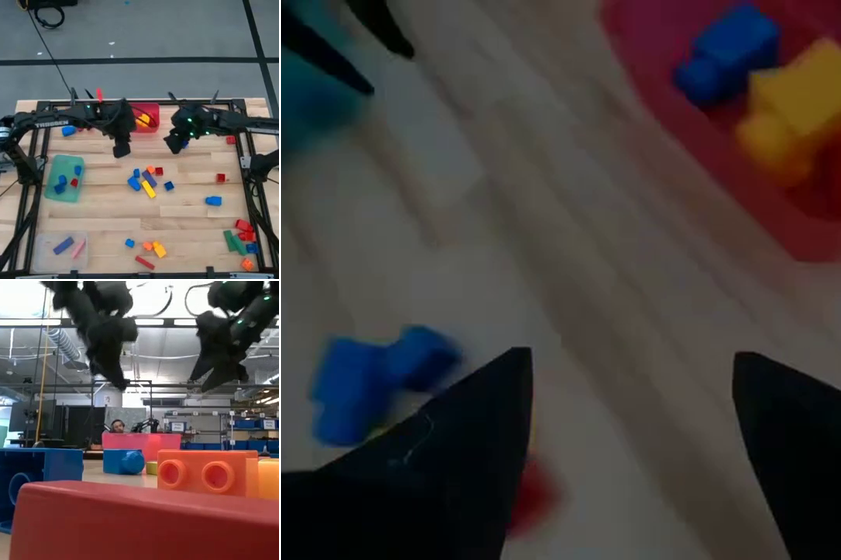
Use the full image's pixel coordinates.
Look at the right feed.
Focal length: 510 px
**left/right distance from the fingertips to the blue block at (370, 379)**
0.133 m to the left

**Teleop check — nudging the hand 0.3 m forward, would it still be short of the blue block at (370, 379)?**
No

